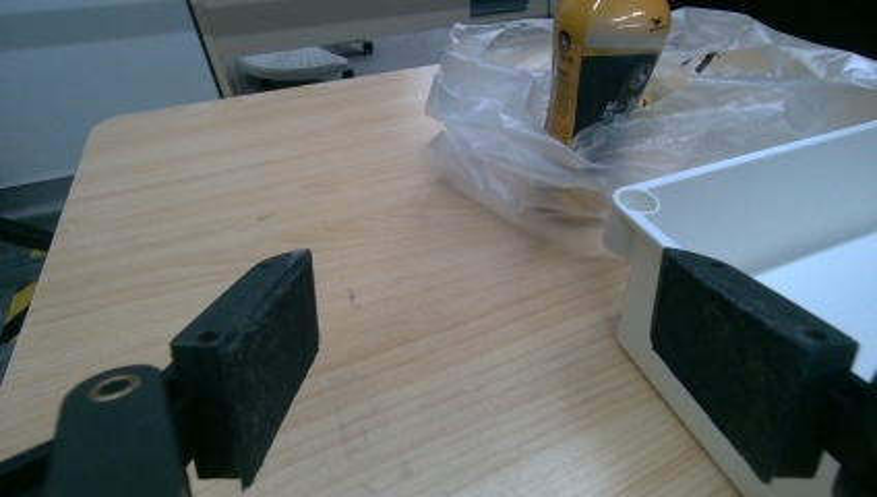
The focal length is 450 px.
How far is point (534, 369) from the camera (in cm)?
21.5
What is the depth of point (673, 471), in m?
0.180
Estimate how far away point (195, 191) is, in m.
0.326
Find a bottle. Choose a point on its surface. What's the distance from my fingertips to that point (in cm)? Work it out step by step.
Where the fingertips would meet: pixel (479, 274), depth ≈ 11.2 cm
Bottle: pixel (611, 32), depth ≈ 21.7 cm
Ahead = object depth − fingertip depth = 21.7 − 11.2 = 10.5 cm
Right of the fingertips ≈ 7.4 cm
Down from the fingertips ≈ -11.2 cm
Total distance = √(ahead² + right² + down²) = √(10.5² + 7.4² + (-11.2)²) = 17.0 cm
